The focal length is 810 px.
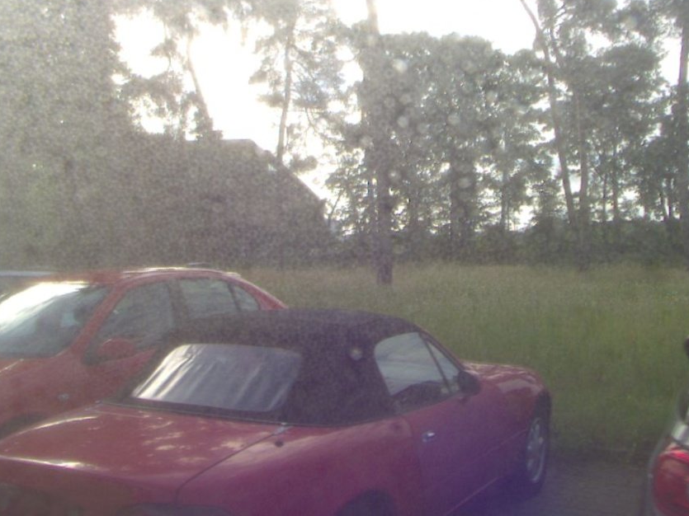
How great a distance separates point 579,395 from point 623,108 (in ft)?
164

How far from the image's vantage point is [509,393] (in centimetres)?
447

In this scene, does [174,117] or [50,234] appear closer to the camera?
[174,117]

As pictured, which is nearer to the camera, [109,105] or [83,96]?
[83,96]

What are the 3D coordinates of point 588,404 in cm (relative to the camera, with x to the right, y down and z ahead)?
(196, 114, 655)

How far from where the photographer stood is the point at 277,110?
61262 millimetres

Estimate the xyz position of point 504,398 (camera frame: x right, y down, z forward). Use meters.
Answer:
(0.86, 0.74, 4.42)

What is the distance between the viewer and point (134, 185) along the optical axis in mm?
16161

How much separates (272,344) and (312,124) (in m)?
55.3

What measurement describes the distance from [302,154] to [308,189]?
107 inches

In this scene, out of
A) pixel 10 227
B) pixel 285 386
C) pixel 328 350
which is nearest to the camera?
pixel 328 350

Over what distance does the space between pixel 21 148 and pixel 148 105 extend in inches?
96.8

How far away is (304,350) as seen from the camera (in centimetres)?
354

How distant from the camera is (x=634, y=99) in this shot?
53376 mm

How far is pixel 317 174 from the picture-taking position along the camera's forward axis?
5886cm

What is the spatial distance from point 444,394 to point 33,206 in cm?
2802

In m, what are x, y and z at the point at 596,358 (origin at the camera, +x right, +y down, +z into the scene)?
(2.57, 1.00, 8.30)

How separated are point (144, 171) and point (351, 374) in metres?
13.9

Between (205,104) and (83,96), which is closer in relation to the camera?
(83,96)

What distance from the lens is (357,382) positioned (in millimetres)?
3405

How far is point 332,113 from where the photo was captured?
184 feet

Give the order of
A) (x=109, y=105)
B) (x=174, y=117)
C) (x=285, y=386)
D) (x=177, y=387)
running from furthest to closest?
(x=109, y=105)
(x=174, y=117)
(x=285, y=386)
(x=177, y=387)

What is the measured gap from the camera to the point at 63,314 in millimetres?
6428
